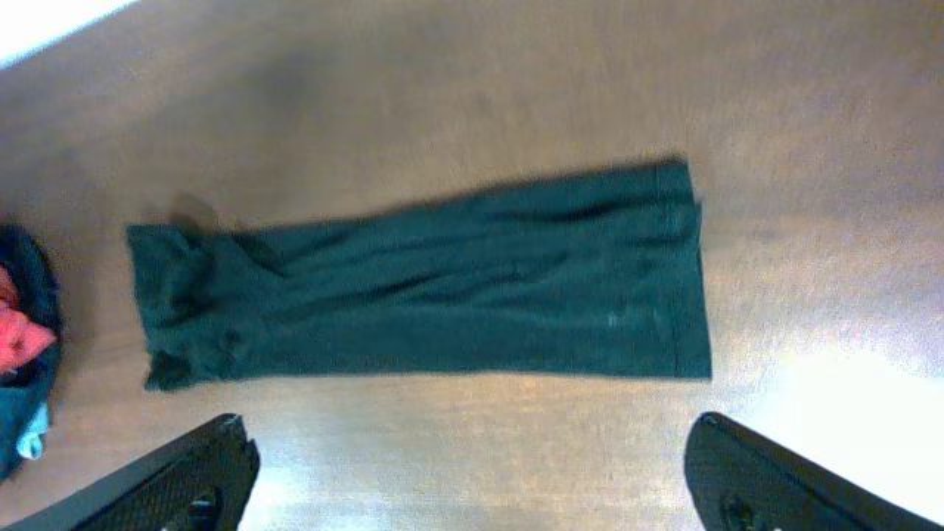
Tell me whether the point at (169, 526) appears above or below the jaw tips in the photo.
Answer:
Below.
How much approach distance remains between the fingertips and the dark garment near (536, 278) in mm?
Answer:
About 275 mm.
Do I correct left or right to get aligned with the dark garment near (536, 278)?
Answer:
Right.
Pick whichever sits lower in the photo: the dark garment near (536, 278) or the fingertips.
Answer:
The fingertips.
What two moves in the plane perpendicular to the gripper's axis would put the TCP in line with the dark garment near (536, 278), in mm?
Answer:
53 mm to the right / 99 mm down.
